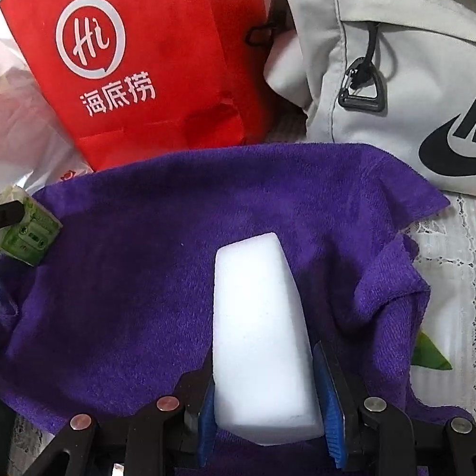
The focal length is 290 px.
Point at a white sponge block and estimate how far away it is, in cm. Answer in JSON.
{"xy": [266, 402], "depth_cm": 8.1}
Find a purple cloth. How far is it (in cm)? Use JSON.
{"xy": [97, 331], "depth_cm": 17.5}
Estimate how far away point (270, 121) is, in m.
0.264
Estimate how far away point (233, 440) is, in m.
0.125
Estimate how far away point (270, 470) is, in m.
0.111
